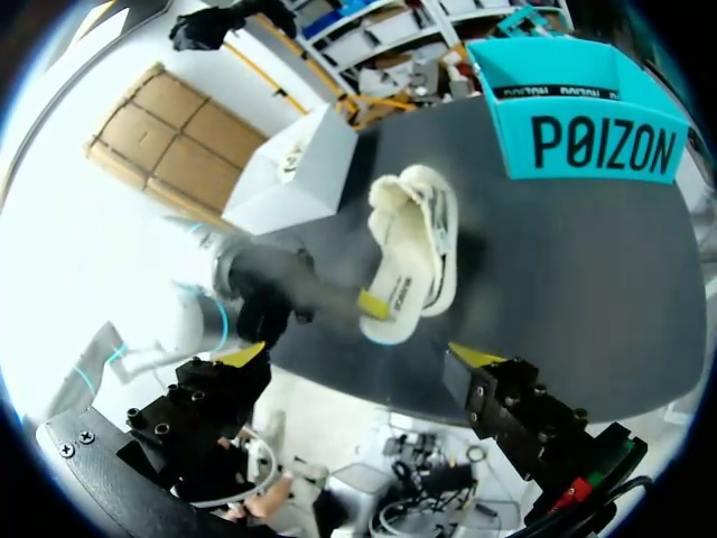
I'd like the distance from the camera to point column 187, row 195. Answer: Approx. 1095 mm.
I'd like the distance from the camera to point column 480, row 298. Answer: Approx. 294 mm.
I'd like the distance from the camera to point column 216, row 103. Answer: Approx. 1174 mm.
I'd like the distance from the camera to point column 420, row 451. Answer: Approx. 704 mm.
